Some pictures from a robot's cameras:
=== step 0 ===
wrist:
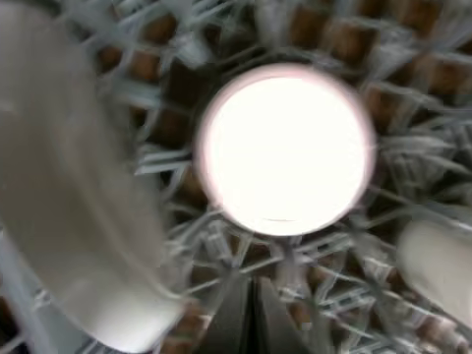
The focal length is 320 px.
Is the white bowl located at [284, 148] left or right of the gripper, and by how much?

Right by 19 mm.

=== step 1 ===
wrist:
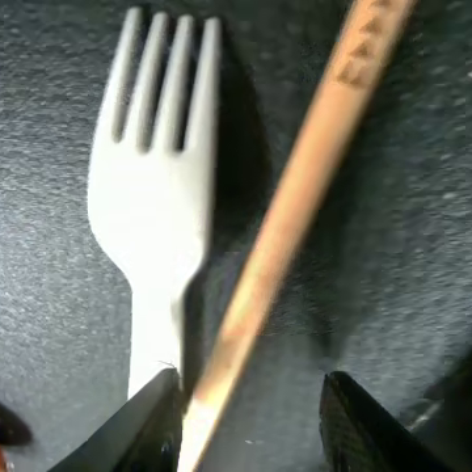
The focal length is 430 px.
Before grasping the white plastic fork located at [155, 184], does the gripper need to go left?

Yes.

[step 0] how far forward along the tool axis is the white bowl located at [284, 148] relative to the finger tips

111 mm.

